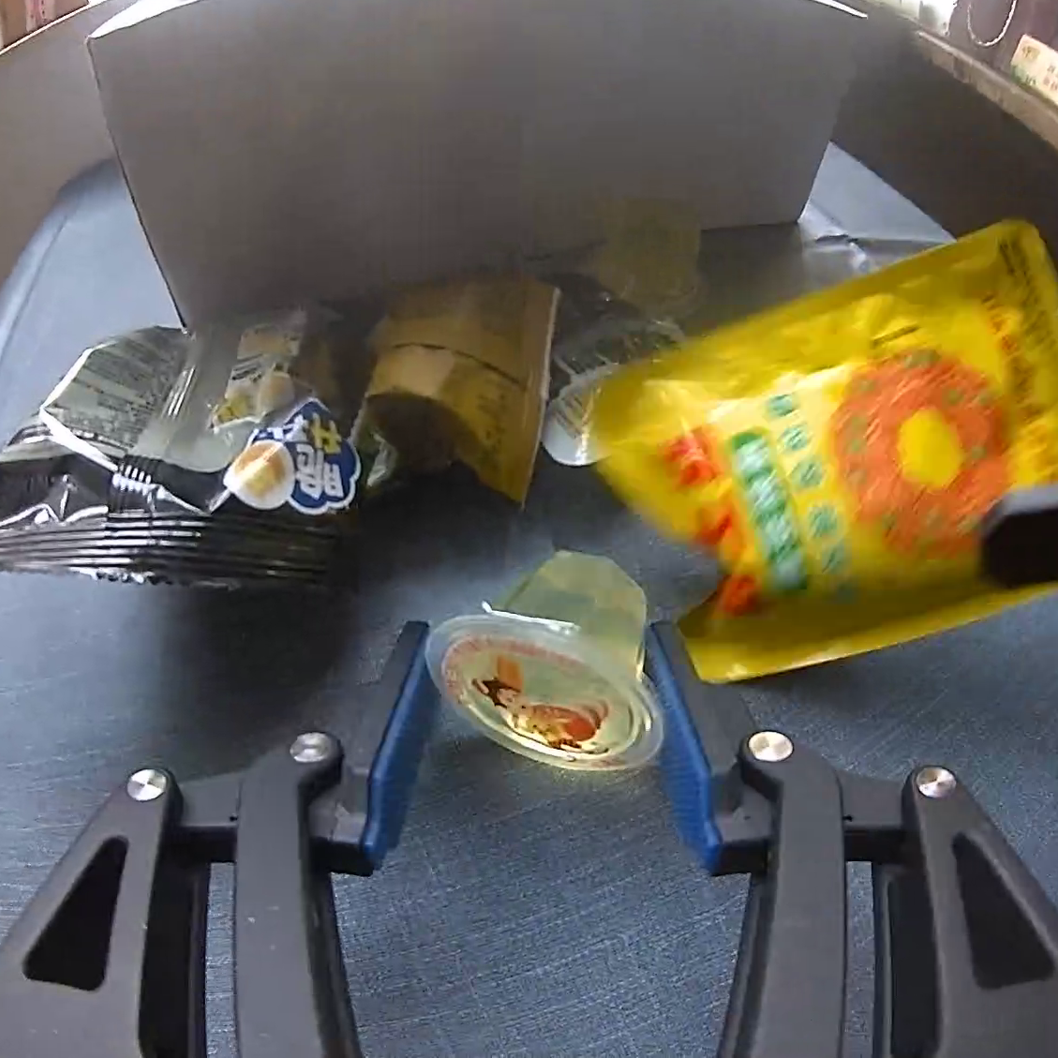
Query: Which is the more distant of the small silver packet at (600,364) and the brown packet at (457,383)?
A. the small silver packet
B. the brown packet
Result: A
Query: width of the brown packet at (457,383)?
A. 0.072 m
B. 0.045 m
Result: B
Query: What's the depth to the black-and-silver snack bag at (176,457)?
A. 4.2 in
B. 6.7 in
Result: A
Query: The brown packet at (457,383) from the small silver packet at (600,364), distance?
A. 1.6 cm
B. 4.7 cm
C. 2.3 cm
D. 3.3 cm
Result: B
